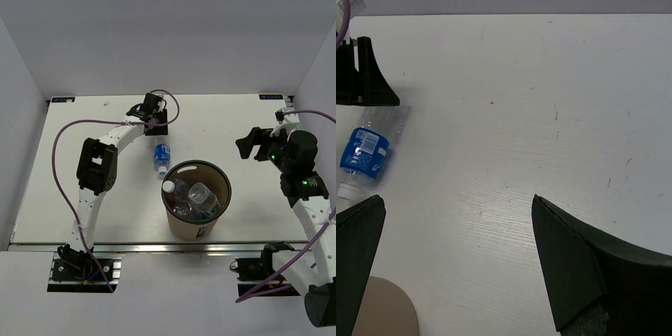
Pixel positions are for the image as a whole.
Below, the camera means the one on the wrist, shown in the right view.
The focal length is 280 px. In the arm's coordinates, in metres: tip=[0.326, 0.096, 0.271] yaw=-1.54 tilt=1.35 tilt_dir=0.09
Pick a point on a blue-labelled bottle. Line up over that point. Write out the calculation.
Blue-labelled bottle: at (365, 152)
Going straight down, the gripper lands at: (509, 264)
Error right in the image ≈ -0.208 m
Error up in the image ≈ 0.163 m
Image right, in the arm's axes = (cos(yaw), sin(yaw)) = (cos(-1.54), sin(-1.54)) = (0.031, -1.000)
Image up, in the arm's axes = (-sin(yaw), cos(yaw)) = (1.000, 0.031)
Move = error right × image right + error up × image up = -0.208 × (0.031, -1.000) + 0.163 × (1.000, 0.031) = (0.157, 0.213) m
New position = tip + move = (0.326, 0.096) + (0.157, 0.213) = (0.483, 0.309) m
Length of the move = √(0.157² + 0.213²) = 0.265 m
Lined up already (within 0.02 m)? 0.265 ≥ 0.02, so no
